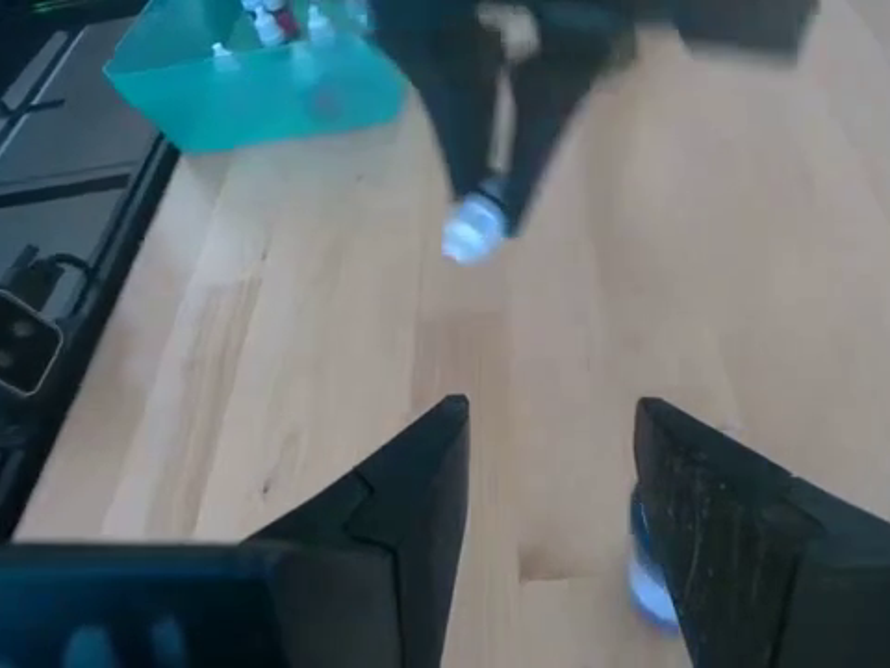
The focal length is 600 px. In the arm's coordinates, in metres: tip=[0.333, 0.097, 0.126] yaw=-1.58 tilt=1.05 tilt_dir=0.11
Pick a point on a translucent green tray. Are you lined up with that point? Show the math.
Translucent green tray: pixel (301, 89)
Spot straight below the gripper: (601, 616)
Offset right in the picture ≈ -0.156 m
Offset up in the picture ≈ 0.306 m
Picture right, in the arm's axes = (cos(yaw), sin(yaw)) = (cos(-1.58), sin(-1.58)) = (-0.009, -1.000)
Picture up, in the arm's axes = (-sin(yaw), cos(yaw)) = (1.000, -0.009)
Move = offset right · picture right + offset up · picture up = -0.156 · (-0.009, -1.000) + 0.306 · (1.000, -0.009) = (0.307, 0.153) m
Goal = tip + move = (0.333, 0.097) + (0.307, 0.153) = (0.640, 0.250) m
Length of the move = √(0.307² + 0.153²) = 0.343 m
Lined up (within 0.02 m)? 0.343 ≥ 0.02, so no
